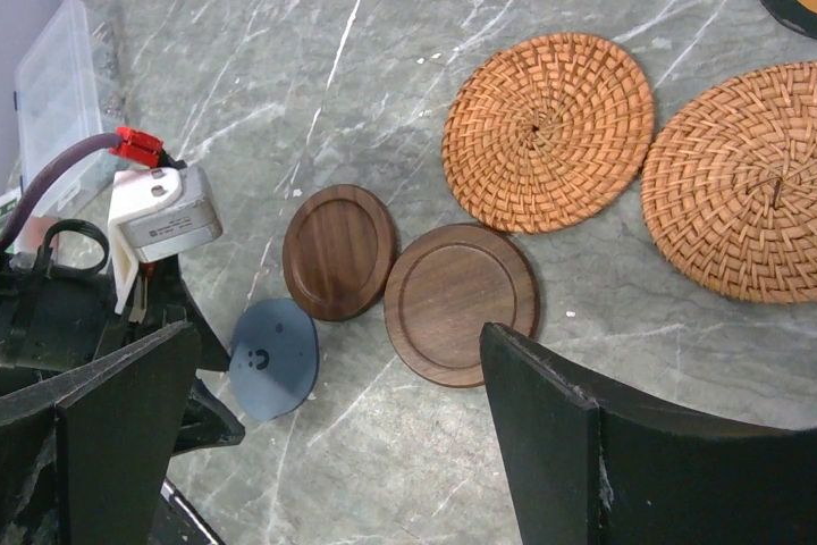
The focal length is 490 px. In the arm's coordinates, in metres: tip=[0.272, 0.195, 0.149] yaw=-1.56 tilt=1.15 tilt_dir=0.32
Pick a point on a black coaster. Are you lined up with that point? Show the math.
Black coaster: at (807, 23)
Spot straight below the gripper: (496, 344)
Offset right in the picture ≈ 0.139 m
Offset up in the picture ≈ 0.129 m
Picture right, in the arm's axes = (cos(yaw), sin(yaw)) = (cos(-1.56), sin(-1.56)) = (0.011, -1.000)
Picture up, in the arm's axes = (-sin(yaw), cos(yaw)) = (1.000, 0.011)
Move = offset right · picture right + offset up · picture up = 0.139 · (0.011, -1.000) + 0.129 · (1.000, 0.011) = (0.131, -0.138) m
New position = tip + move = (0.272, 0.195) + (0.131, -0.138) = (0.403, 0.057) m
Distance to move = √(0.131² + (-0.138)²) = 0.190 m
Lined up (within 0.02 m)? 0.190 ≥ 0.02, so no
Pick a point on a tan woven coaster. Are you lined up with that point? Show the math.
Tan woven coaster: at (547, 139)
Spot straight below the gripper: (496, 344)
Offset right in the picture ≈ 0.035 m
Offset up in the picture ≈ 0.105 m
Picture right, in the arm's axes = (cos(yaw), sin(yaw)) = (cos(-1.56), sin(-1.56)) = (0.011, -1.000)
Picture up, in the arm's axes = (-sin(yaw), cos(yaw)) = (1.000, 0.011)
Move = offset right · picture right + offset up · picture up = 0.035 · (0.011, -1.000) + 0.105 · (1.000, 0.011) = (0.105, -0.034) m
New position = tip + move = (0.272, 0.195) + (0.105, -0.034) = (0.377, 0.161) m
Distance to move = √(0.105² + (-0.034)²) = 0.110 m
Lined up (within 0.02 m)? 0.110 ≥ 0.02, so no
